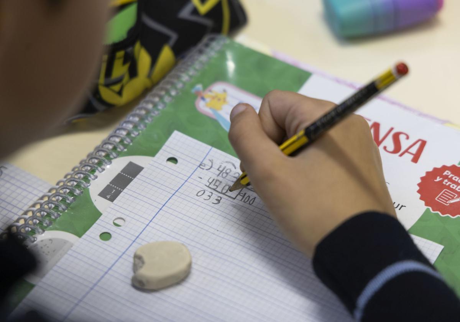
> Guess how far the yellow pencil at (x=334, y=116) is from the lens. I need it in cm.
43.0 centimetres
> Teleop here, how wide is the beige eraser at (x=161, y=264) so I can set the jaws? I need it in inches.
1.0 inches
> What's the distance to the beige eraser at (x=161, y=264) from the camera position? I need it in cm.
44.5 centimetres
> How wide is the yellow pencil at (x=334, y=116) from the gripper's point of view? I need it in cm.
0.7 centimetres
